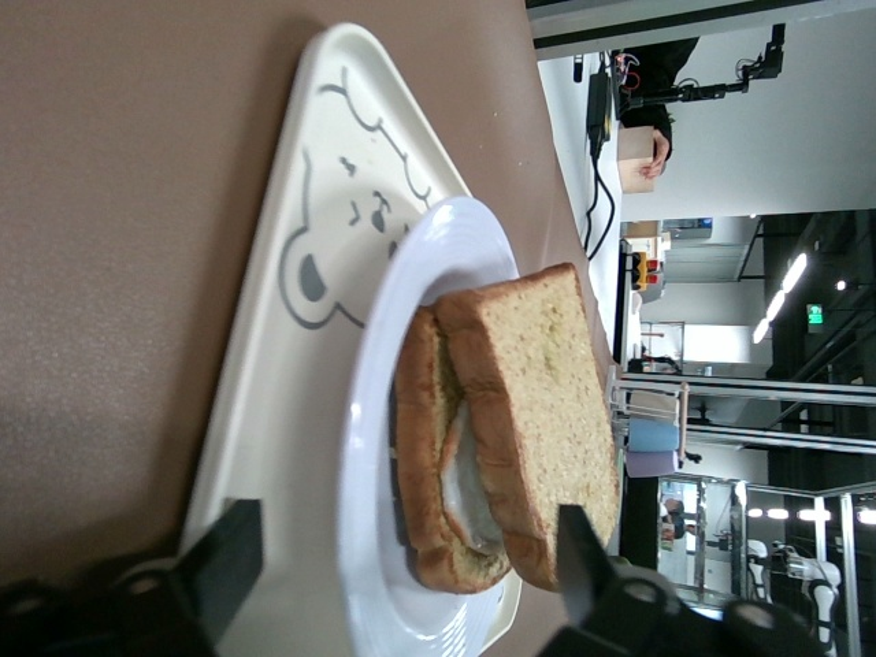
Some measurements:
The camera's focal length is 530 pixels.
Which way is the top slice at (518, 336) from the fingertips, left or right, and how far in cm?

right: 4.0

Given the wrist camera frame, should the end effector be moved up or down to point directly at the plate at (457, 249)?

up

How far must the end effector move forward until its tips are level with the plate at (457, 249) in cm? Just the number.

5.6

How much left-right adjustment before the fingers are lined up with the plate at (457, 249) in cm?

right: 1.6

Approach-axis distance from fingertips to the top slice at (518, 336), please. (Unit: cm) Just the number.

4.9

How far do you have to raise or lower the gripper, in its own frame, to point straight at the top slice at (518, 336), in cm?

up: 5.8

